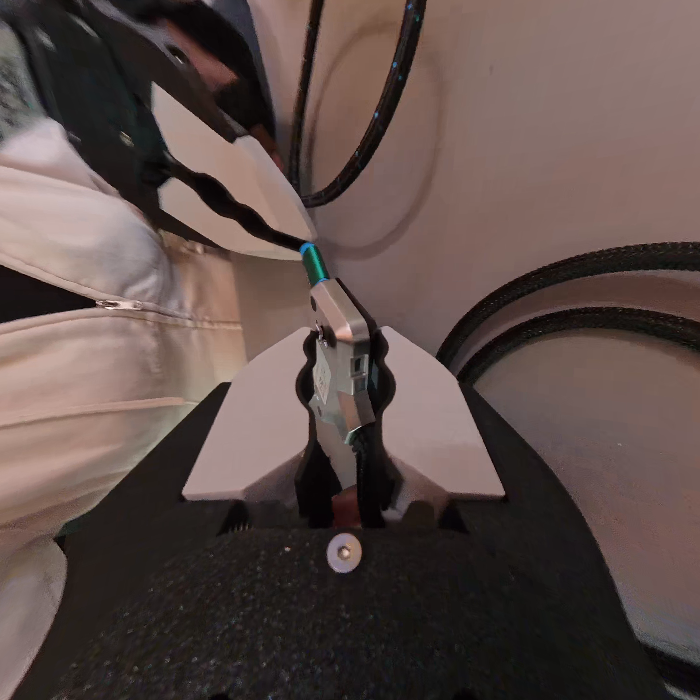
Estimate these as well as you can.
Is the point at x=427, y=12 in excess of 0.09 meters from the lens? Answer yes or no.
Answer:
Yes
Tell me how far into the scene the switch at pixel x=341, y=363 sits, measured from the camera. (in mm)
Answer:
I'd estimate 124 millimeters.
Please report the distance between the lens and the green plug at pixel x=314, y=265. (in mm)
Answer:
The depth is 151 millimeters.
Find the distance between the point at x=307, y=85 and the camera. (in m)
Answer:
About 0.196 meters from the camera.
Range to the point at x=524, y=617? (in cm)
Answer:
The camera is 4.3 centimeters from the point at x=524, y=617.
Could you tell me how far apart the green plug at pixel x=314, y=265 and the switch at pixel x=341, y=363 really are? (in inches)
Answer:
Roughly 2.3 inches in a straight line.
